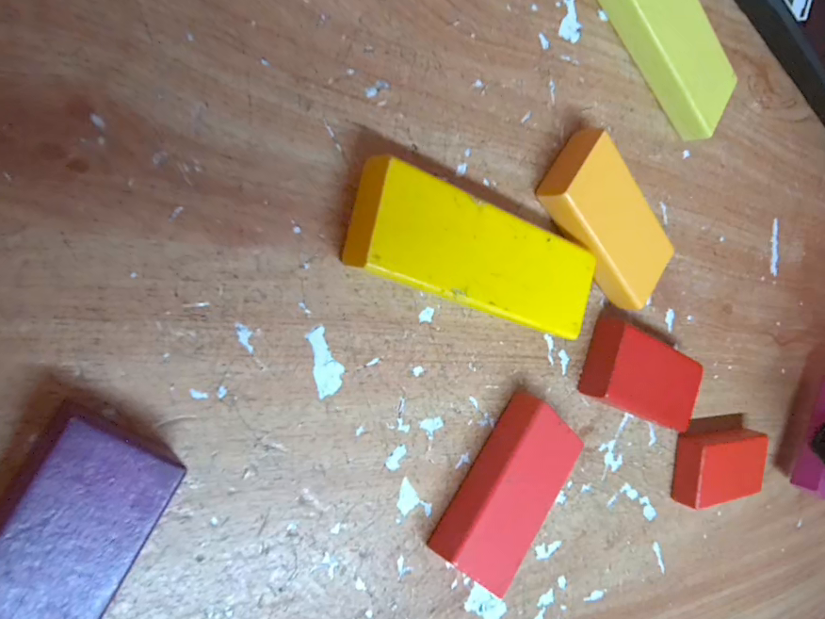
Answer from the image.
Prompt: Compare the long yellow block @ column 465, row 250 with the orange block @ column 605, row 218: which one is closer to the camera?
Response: the long yellow block

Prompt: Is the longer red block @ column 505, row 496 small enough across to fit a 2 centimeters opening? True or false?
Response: false

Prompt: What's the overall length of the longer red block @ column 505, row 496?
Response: 6.0 centimeters.

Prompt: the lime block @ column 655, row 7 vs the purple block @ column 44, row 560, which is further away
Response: The lime block is more distant.

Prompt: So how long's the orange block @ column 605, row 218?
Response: Around 6.4 centimeters long.

